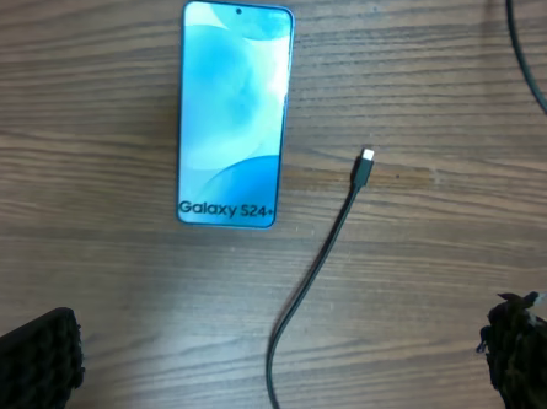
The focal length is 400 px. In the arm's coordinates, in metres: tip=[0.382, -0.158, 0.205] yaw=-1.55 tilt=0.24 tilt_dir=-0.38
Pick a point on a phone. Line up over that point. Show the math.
Phone: pixel (237, 35)
Spot straight below the gripper: (244, 170)
Error right in the picture ~ -0.005 m
Error up in the picture ~ 0.093 m
Picture right, in the arm's axes = (cos(yaw), sin(yaw)) = (cos(-1.55), sin(-1.55)) = (0.021, -1.000)
Picture up, in the arm's axes = (-sin(yaw), cos(yaw)) = (1.000, 0.021)
Move = error right * picture right + error up * picture up = -0.005 * (0.021, -1.000) + 0.093 * (1.000, 0.021) = (0.093, 0.007) m
Goal = tip + move = (0.382, -0.158) + (0.093, 0.007) = (0.475, -0.151) m
Distance to move = sqrt(0.093**2 + 0.007**2) = 0.093 m
Lined up before the move (within 0.02 m)? 0.093 >= 0.02, so no
